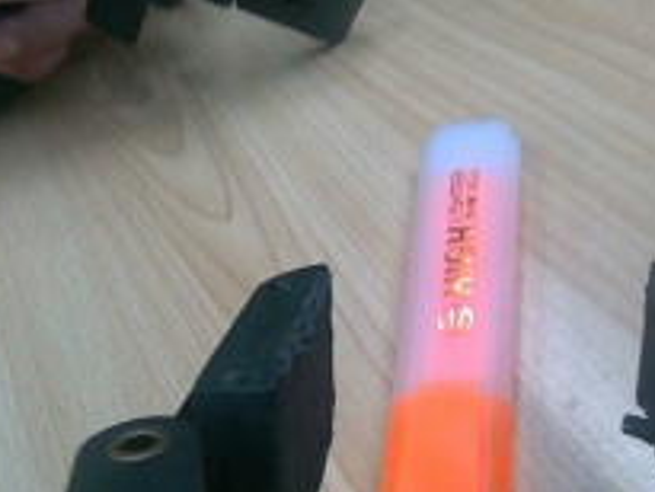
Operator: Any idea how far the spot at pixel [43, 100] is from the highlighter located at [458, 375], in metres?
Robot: 0.208
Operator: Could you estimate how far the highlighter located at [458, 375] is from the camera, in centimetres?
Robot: 13.7
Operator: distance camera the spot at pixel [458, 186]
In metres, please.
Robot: 0.169
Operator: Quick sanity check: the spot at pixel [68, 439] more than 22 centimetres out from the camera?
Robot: No.
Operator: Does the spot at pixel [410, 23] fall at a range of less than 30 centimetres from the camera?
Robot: Yes.
